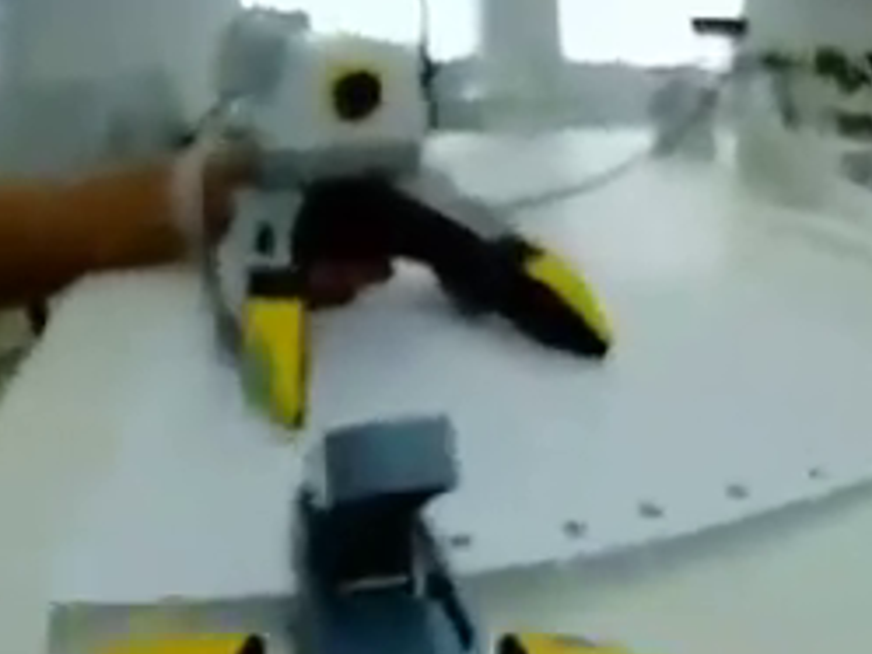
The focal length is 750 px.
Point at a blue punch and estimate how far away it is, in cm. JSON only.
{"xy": [383, 631], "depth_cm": 11.0}
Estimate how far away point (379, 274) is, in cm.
34.4
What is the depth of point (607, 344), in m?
0.27
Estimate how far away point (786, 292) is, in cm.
33.5
